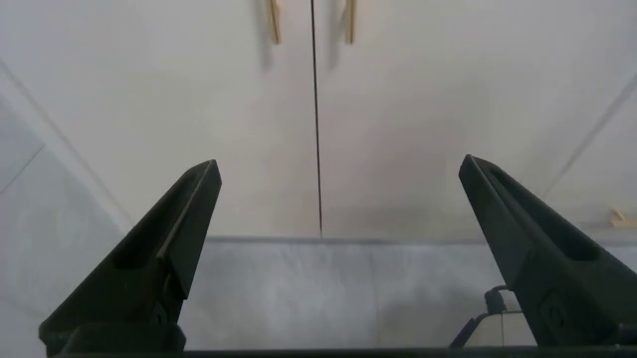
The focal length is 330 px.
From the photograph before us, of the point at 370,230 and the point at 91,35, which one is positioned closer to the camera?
the point at 91,35

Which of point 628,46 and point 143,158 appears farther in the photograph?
point 143,158

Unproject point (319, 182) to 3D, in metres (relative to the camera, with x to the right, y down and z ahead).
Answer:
(0.002, -0.003, 0.603)

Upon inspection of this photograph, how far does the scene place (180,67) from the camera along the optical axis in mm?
422

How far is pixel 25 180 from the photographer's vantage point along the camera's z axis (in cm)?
50.3

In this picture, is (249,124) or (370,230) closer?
(249,124)

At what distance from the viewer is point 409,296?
2.589ft

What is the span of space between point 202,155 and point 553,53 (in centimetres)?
52.9

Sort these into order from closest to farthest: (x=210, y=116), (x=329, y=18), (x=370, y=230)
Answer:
(x=329, y=18) < (x=210, y=116) < (x=370, y=230)

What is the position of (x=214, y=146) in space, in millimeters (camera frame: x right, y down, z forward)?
(-173, -62, 533)

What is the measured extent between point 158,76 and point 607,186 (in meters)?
0.789

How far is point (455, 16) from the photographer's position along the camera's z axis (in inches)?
14.34

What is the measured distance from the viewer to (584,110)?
46.6 centimetres

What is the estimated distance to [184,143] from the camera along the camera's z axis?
1.740 feet

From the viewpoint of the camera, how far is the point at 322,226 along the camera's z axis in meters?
0.717

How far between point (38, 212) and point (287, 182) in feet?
1.375

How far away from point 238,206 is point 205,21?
375 millimetres

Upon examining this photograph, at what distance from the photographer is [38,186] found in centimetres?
52.7

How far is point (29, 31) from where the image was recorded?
0.384 metres

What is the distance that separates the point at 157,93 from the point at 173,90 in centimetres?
2.5

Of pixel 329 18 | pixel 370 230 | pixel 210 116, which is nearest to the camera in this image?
pixel 329 18

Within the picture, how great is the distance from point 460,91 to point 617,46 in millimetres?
184

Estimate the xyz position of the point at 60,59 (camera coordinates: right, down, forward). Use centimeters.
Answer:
(-33.8, -16.4, 41.3)
